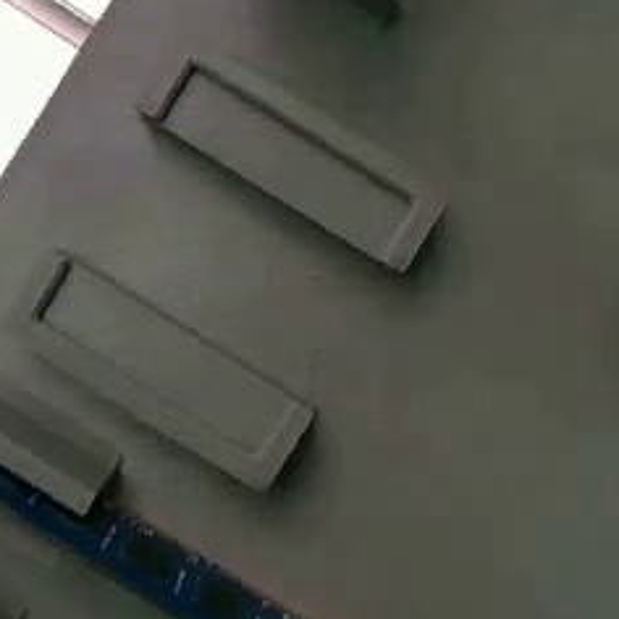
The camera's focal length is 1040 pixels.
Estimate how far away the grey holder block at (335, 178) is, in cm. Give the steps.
True size ≈ 5.4 cm
Opposite edges: (173, 78), (425, 234)
Size in pixels = sqrt((425 - 173)^2 + (234 - 78)^2) = 296 px
Depth = focal length * true size / size in pixels = 1040 * 5.4 / 296 = 19.0 cm
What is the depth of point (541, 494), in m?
0.20
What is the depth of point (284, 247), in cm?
20.1
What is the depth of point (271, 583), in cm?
20.2
